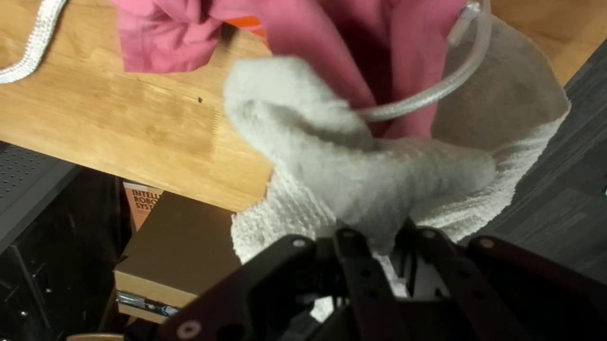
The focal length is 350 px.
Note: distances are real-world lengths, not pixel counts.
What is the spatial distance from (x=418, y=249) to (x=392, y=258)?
0.026 m

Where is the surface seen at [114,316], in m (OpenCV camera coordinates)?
(-0.690, 0.524, 1.263)

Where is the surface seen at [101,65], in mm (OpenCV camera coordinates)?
(-197, -103, 336)

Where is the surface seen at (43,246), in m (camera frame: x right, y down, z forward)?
(-0.837, 0.239, 1.115)

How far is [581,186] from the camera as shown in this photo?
1390 mm

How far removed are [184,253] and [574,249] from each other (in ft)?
5.685

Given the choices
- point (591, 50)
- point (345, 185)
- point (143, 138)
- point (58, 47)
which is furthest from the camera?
point (143, 138)

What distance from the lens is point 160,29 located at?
0.855ft

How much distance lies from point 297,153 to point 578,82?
1.370 meters

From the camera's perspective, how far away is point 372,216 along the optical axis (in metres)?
0.132

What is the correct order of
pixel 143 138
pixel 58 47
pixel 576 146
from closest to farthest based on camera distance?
pixel 58 47
pixel 143 138
pixel 576 146

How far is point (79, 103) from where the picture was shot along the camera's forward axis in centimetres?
37.1

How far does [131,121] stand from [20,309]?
1.128 m

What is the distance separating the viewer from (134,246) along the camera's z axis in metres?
0.783

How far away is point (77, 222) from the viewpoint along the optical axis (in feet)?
4.319

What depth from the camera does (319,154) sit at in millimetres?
135

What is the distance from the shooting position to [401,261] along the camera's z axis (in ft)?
0.463

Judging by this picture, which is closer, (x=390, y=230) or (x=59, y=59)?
(x=390, y=230)

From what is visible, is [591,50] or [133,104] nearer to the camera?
[591,50]

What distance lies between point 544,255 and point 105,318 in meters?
1.905

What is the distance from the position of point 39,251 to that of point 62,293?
0.357m

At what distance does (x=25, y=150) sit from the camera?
112.0 centimetres

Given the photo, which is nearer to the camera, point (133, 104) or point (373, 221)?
point (373, 221)
